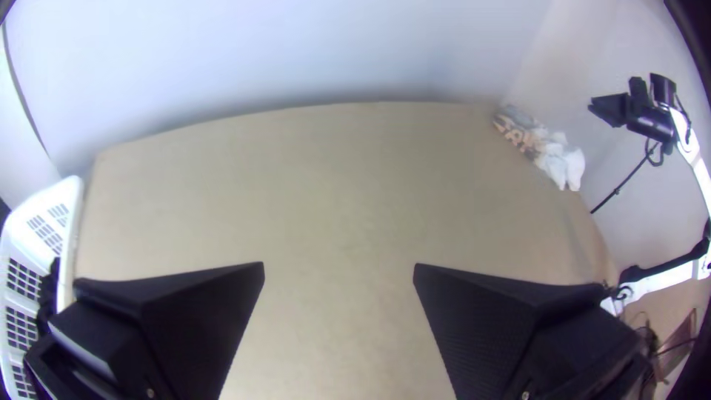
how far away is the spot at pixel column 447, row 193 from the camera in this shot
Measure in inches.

16.2 in

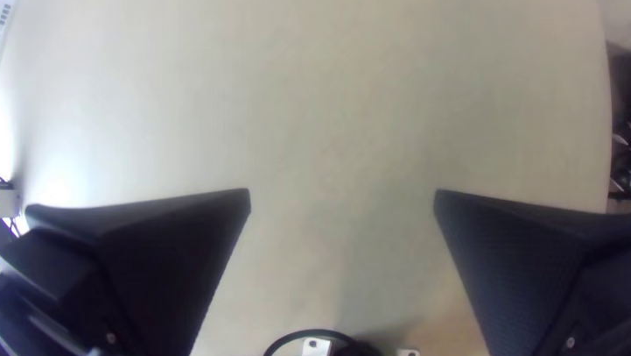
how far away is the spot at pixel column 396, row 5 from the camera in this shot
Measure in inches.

9.6 in

